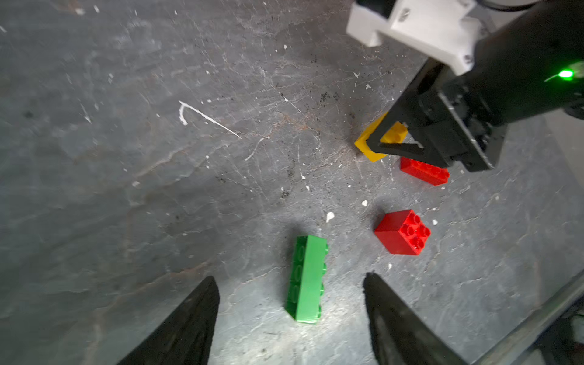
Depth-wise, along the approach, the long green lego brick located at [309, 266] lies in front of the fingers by 6 centimetres.
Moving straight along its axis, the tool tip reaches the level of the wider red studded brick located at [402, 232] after 10 centimetres.
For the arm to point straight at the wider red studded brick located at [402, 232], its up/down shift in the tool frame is 5 centimetres down.
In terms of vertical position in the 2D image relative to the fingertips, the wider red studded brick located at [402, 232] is further up.
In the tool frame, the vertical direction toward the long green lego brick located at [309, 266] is down.
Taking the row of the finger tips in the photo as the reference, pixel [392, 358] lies below it.
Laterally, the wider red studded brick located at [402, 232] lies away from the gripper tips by 11 centimetres to the right.
